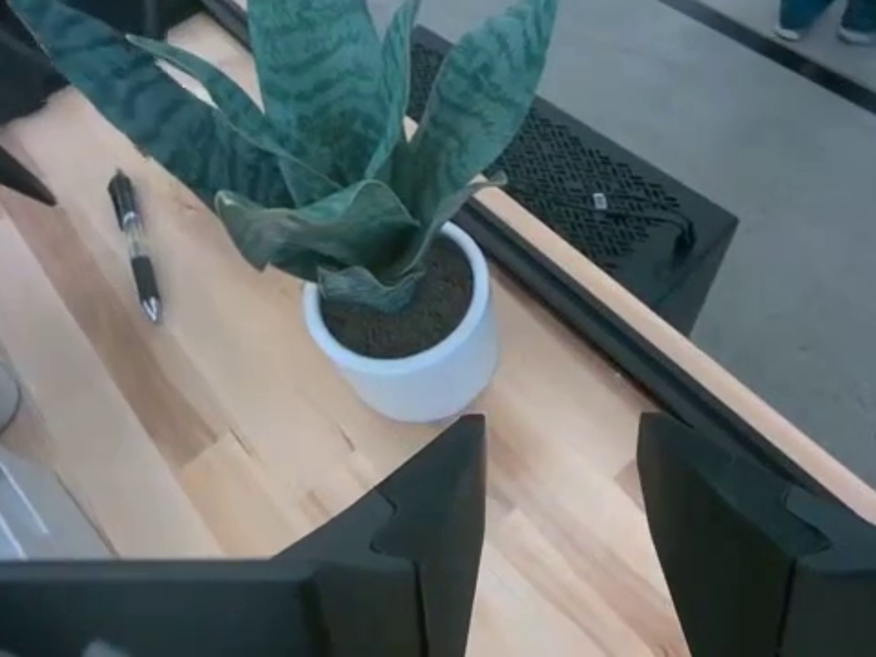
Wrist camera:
In gripper-forward terms, how far away is the potted plant at 376,238 from the tips?
A. 6.0 centimetres
B. 12.1 centimetres
C. 1.4 centimetres
D. 2.9 centimetres
B. 12.1 centimetres

how much do we translate the arm in the plane normal to the approach direction to target the potted plant at 376,238
A. right: 5.8 centimetres, then up: 1.2 centimetres
B. left: 5.8 centimetres, then up: 1.2 centimetres
B. left: 5.8 centimetres, then up: 1.2 centimetres

